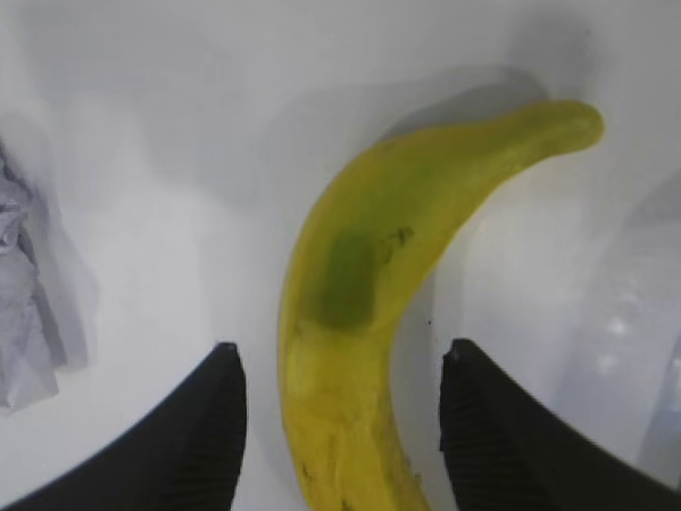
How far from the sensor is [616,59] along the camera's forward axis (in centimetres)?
14.9

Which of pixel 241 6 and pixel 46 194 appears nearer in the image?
pixel 241 6

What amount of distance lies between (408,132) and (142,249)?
0.095 metres

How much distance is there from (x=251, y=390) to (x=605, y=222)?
129 mm

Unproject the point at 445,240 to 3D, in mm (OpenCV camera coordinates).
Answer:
(26, -4, 138)

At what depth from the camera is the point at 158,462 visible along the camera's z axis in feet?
0.244

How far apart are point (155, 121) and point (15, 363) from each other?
0.290 feet

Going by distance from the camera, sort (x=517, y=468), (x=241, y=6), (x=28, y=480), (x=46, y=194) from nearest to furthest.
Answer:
(x=517, y=468)
(x=241, y=6)
(x=46, y=194)
(x=28, y=480)

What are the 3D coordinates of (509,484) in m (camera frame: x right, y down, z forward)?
(0.023, 0.032, 0.078)

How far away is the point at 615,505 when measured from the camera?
0.064 meters

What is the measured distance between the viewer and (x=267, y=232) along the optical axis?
0.585 feet

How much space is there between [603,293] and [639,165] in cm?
4.0

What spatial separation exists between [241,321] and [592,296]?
0.113 metres

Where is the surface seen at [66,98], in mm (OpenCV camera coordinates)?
(-83, -48, 171)

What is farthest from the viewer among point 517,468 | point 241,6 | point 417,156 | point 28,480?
point 28,480

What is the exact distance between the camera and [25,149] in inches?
7.01

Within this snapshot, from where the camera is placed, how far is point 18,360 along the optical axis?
0.591 ft

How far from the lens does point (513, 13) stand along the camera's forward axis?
14.8 cm

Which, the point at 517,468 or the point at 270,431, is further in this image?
the point at 270,431

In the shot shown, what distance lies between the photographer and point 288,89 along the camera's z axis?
6.37 inches

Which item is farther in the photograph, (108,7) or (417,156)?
(108,7)

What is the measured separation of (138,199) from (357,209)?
8.3cm

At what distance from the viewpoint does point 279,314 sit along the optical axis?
18.0 cm
